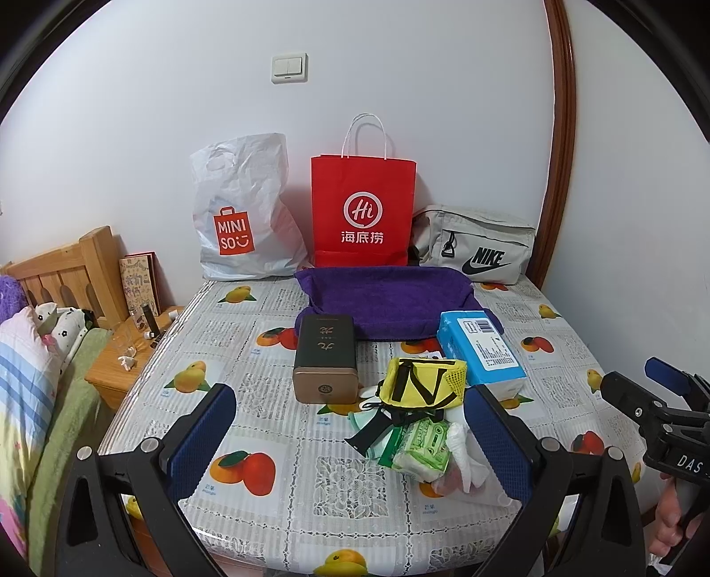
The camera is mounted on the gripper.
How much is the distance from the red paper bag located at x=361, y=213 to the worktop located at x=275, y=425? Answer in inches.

About 18.3 inches

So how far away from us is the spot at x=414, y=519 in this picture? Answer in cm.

About 21.9 centimeters

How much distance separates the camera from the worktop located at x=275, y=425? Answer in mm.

About 315 millimeters

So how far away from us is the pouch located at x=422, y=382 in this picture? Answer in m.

About 0.320 meters

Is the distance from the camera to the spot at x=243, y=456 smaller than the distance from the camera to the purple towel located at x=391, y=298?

Yep

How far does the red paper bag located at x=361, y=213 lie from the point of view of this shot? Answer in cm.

About 58.4 centimeters

